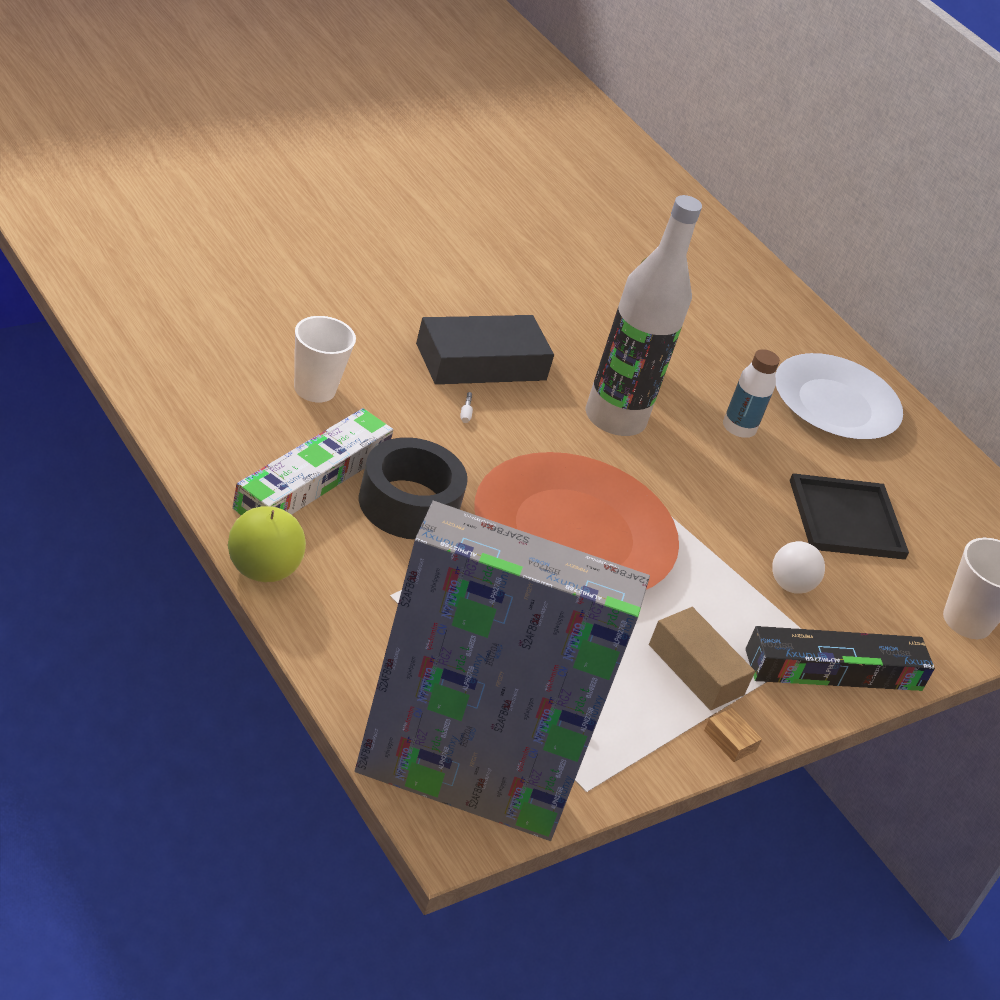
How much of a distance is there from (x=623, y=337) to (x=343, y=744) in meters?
0.61

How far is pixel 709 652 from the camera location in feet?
5.91

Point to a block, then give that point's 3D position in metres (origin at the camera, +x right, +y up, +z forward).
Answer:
(733, 734), at (0.229, -0.230, 1.753)

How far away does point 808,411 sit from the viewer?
220.8 centimetres

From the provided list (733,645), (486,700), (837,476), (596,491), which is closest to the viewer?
(486,700)

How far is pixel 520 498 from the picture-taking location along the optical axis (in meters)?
1.96

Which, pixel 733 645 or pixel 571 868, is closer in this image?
pixel 733 645

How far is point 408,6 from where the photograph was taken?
2.79 meters

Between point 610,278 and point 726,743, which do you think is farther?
point 610,278

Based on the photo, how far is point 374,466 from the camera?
1885 millimetres

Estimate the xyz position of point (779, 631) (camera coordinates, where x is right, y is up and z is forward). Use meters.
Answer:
(0.289, -0.136, 1.848)

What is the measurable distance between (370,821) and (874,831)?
1.16 metres

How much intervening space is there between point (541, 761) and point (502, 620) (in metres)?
0.16

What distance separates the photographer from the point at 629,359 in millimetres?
2027

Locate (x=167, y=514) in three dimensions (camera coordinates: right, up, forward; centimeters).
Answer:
(-51.5, -2.2, 276.6)

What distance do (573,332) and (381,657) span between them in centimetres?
63.8

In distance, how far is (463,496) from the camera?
74.89 inches

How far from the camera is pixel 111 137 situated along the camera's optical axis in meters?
2.33
